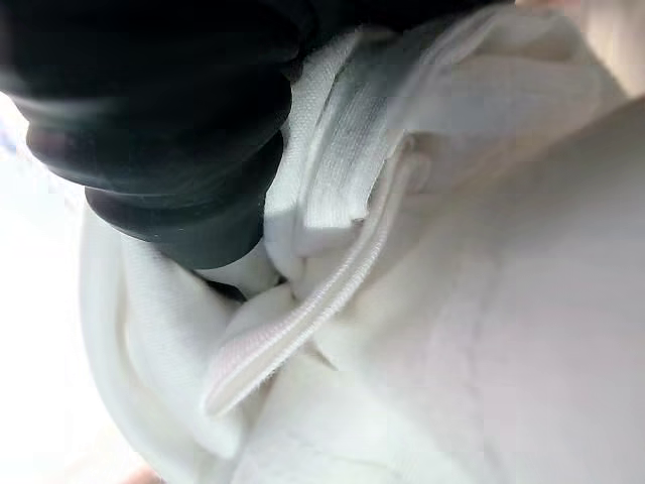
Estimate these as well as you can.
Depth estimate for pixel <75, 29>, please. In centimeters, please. 3.7 cm
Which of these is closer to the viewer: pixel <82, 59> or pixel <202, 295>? pixel <82, 59>
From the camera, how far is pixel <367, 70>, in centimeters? 6.1 cm
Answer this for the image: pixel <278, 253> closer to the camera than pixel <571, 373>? no
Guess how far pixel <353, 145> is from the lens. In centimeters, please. 6.2 cm
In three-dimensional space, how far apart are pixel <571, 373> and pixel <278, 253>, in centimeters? 6.0 cm
